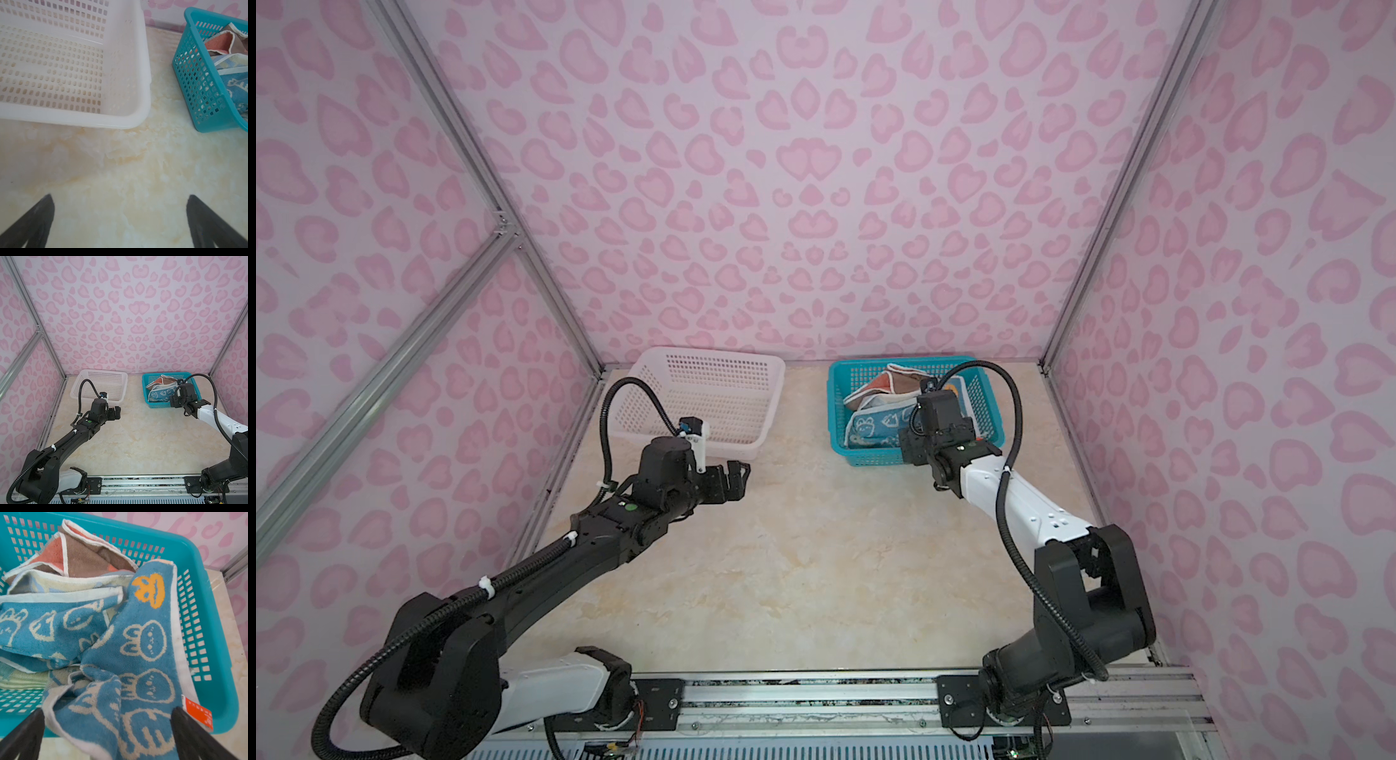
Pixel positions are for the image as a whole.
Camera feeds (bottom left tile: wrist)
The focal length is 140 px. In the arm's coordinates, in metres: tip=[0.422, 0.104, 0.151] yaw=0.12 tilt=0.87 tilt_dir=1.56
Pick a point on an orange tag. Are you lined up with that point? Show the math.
Orange tag: at (197, 711)
Going straight down, the gripper lands at: (102, 713)
Gap right in the image ≈ 0.090 m
Gap up in the image ≈ -0.002 m
Image right, in the arm's axes = (cos(yaw), sin(yaw)) = (cos(0.12), sin(0.12)) = (0.993, 0.120)
Image up, in the arm's axes = (-sin(yaw), cos(yaw)) = (-0.120, 0.993)
Move = gap right · image right + gap up · image up = 0.090 · (0.993, 0.120) + (-0.002) · (-0.120, 0.993) = (0.090, 0.009) m
Goal = tip + move = (0.422, 0.104) + (0.090, 0.009) = (0.512, 0.113) m
Length of the move = √(0.090² + 0.009²) = 0.090 m
Lined up (within 0.02 m)? 0.090 ≥ 0.02, so no
